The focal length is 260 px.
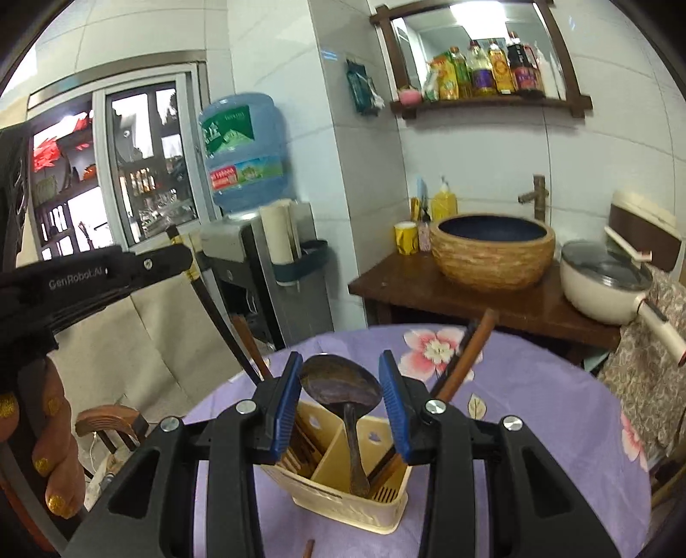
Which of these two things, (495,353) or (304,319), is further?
(304,319)

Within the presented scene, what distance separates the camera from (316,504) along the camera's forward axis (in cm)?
20.8

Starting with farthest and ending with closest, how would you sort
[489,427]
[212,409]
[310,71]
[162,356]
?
[162,356]
[310,71]
[212,409]
[489,427]

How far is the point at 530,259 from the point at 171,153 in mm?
1282

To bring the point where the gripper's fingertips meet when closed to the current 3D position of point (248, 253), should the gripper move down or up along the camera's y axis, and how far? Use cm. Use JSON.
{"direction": "up", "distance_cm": 14.4}

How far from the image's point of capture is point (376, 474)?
0.588 feet

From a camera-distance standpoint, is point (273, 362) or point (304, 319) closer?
point (273, 362)

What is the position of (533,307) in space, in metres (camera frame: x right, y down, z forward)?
(0.463, 0.039, 0.514)

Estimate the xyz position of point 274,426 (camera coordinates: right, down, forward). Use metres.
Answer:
(-0.021, 0.041, 0.071)

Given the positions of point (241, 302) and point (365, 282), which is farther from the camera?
point (241, 302)

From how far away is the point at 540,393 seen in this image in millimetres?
303

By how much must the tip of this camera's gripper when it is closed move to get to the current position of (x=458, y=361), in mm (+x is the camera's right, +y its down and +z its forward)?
(69, 6, 15)

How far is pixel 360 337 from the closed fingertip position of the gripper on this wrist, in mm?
409

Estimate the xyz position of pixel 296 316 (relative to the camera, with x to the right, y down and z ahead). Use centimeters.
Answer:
(-15.9, 9.0, 90.7)

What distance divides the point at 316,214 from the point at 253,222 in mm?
244

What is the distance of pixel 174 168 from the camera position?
2.744 ft

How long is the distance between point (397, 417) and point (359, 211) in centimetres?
79.5

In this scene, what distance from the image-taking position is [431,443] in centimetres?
6.4

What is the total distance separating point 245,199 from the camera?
751 mm

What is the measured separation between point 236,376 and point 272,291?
1.186ft

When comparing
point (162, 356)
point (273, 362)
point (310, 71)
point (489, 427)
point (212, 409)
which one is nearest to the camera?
point (489, 427)

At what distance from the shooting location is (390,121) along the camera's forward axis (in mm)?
871

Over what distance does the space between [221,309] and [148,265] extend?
38.43 inches

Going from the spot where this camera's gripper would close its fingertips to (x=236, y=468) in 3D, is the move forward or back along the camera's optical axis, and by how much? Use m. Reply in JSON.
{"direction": "back", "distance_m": 0.080}

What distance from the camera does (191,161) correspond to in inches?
32.02

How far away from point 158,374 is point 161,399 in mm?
117

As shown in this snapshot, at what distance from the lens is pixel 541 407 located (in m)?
0.282
